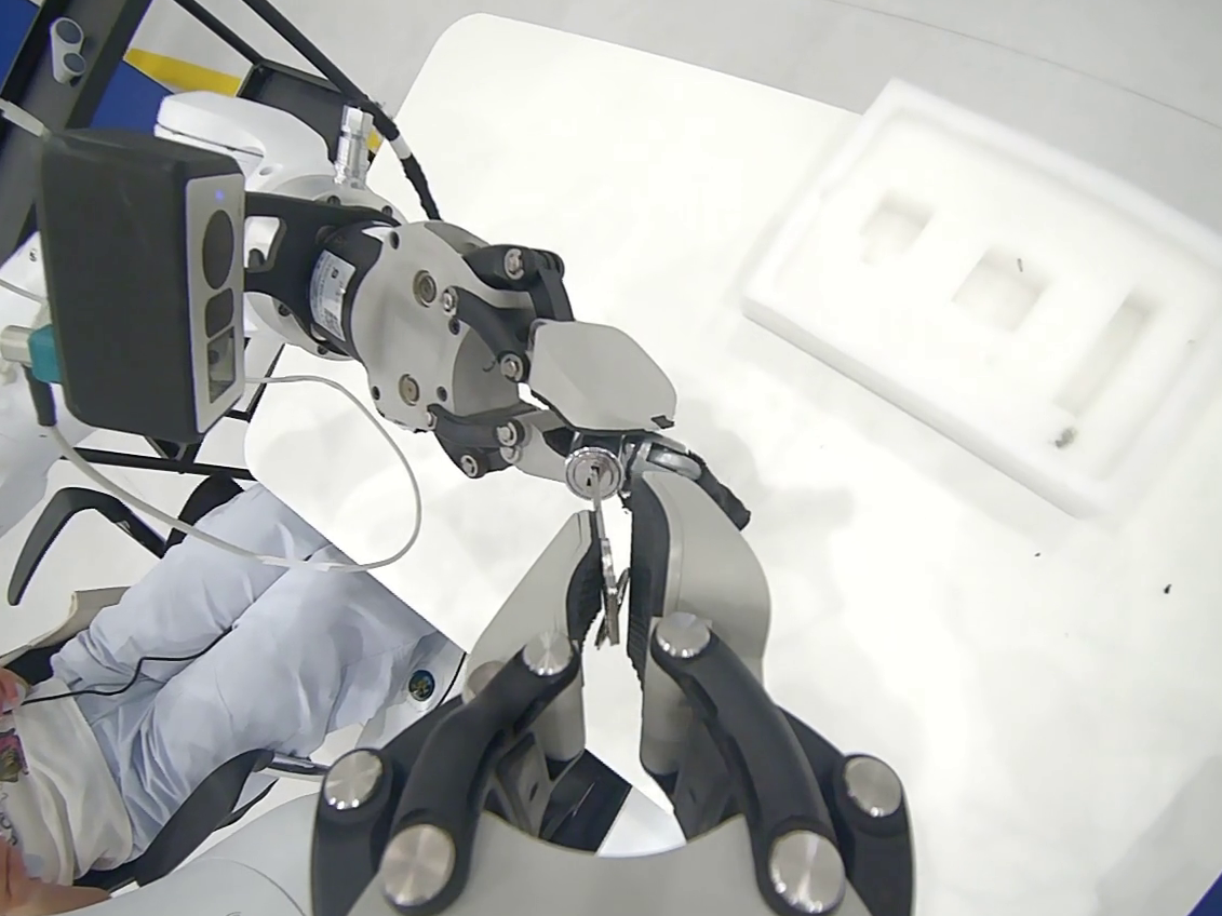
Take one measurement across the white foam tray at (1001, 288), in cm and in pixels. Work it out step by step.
Real size: about 21.9 cm
Opposite edges: (926, 420), (1082, 163)
Size in the image = sqrt((1082 - 926)^2 + (420 - 163)^2) = 301 px
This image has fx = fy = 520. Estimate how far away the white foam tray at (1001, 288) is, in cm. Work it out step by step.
Distance from the camera = focal length * real size / size in the image = 520 * 21.9 / 301 = 37.8 cm
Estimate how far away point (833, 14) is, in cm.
103.2
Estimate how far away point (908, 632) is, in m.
0.397
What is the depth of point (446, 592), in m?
0.529
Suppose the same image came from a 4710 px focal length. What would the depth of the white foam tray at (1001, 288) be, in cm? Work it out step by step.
Distance from the camera = focal length * real size / size in the image = 4710 * 21.9 / 301 = 342.7 cm
